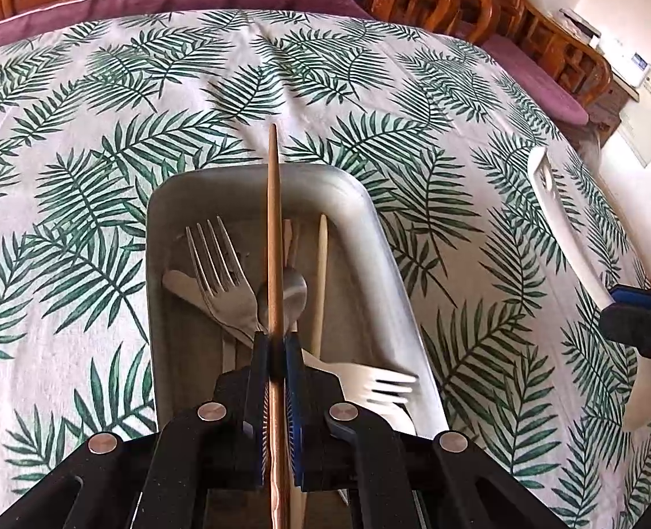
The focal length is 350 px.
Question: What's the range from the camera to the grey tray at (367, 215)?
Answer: It's about 0.198m away.

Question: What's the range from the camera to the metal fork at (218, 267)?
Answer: It's about 0.178m away.

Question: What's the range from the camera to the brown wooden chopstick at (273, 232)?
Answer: It's about 0.143m away.

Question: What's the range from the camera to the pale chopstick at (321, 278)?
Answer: It's about 0.218m away.

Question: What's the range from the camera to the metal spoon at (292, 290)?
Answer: It's about 0.200m away.

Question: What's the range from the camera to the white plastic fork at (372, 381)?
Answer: It's about 0.174m away.

